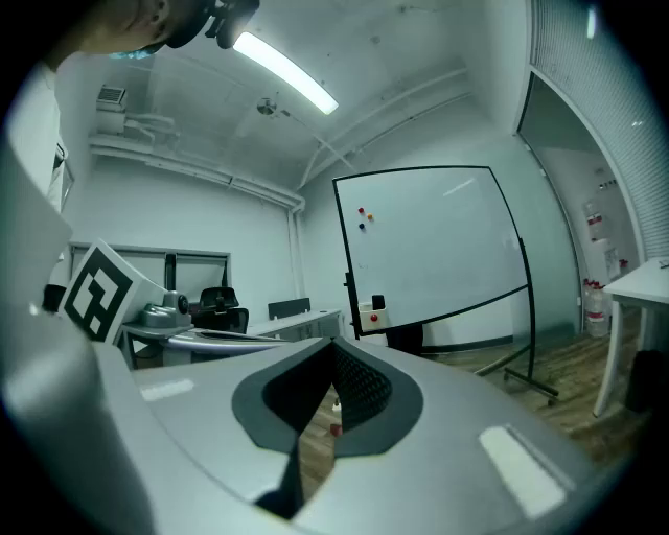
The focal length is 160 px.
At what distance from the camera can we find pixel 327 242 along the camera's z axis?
274.1cm

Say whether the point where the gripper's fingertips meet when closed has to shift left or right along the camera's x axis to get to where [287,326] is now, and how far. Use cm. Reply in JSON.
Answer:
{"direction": "left", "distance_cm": 55.5}

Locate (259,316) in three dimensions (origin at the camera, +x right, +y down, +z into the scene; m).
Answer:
(-1.133, 0.803, 2.190)

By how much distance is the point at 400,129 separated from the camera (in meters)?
1.969

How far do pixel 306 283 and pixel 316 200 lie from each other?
5.317 feet

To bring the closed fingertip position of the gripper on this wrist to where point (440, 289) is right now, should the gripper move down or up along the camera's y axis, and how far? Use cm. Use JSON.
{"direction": "down", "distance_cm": 8.9}

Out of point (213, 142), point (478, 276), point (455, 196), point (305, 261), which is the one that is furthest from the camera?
point (305, 261)

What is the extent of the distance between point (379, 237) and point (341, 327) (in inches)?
82.83

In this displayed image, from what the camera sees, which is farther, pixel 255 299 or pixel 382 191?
pixel 255 299

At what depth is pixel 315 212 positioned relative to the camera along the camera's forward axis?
2.924 m

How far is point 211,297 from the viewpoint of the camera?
111.3cm

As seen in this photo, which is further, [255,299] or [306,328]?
[306,328]

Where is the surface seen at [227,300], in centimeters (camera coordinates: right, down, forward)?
(-93.5, 32.6, 120.3)

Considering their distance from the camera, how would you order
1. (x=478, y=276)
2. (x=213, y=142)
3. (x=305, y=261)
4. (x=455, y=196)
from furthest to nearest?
(x=305, y=261) > (x=213, y=142) > (x=455, y=196) > (x=478, y=276)

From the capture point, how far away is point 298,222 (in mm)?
3098

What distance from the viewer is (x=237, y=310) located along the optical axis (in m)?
1.262

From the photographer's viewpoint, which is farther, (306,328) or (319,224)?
(319,224)

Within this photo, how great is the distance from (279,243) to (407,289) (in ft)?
8.053

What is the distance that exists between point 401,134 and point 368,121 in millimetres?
558

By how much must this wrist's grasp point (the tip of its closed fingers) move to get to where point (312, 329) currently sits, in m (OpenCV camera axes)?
(-0.384, 1.090, 2.463)

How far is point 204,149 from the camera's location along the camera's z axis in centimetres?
156.0

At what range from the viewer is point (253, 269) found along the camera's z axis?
2278 millimetres

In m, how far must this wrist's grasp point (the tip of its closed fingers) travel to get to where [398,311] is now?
0.746

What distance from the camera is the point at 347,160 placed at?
252.8cm

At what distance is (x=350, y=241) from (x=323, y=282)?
2.022m

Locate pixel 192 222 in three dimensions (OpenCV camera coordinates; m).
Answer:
(-1.884, -0.544, 1.647)

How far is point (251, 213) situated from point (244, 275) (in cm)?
102.1
